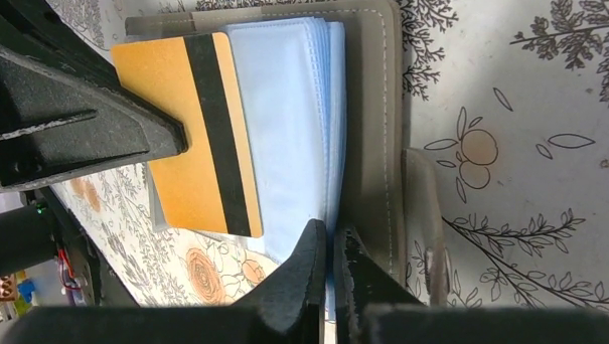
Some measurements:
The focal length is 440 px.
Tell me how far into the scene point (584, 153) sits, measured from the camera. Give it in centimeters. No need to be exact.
Looks like 9 cm.
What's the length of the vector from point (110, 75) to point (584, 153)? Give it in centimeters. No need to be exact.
Best guess: 18 cm.
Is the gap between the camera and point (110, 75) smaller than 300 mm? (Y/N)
Y
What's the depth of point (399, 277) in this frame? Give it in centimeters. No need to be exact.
Roughly 14 cm from the viewpoint.
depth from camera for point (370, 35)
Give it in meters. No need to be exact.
I'd say 0.12 m.
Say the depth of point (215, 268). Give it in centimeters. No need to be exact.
Estimated at 24 cm.
